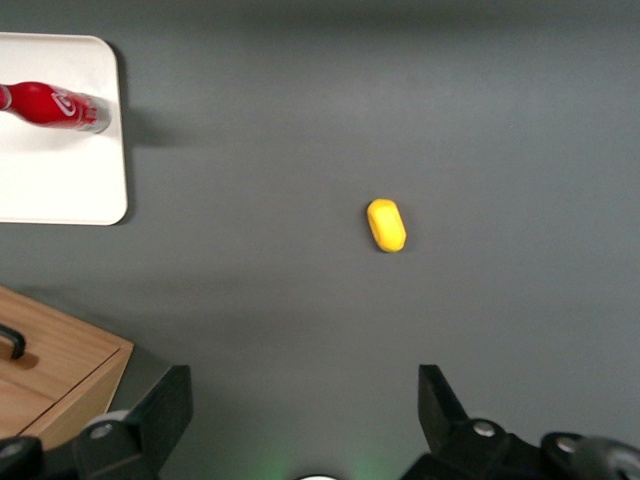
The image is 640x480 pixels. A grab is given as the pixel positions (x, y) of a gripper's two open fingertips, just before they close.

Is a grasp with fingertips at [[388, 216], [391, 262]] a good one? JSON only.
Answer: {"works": false, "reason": "finger_hits_object"}

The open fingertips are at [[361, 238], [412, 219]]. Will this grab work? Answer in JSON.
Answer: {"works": true}

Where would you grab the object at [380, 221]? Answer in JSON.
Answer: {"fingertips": [[364, 230], [405, 217]]}

